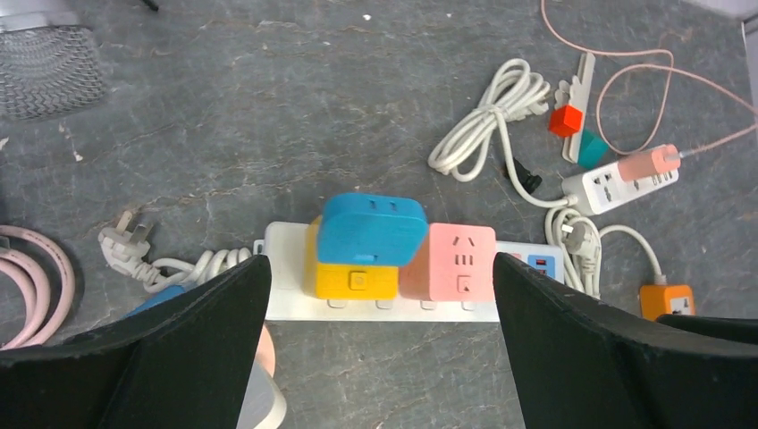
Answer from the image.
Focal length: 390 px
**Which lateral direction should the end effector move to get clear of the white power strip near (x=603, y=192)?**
left

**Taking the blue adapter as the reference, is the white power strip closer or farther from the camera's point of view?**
farther

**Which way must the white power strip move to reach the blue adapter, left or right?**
left

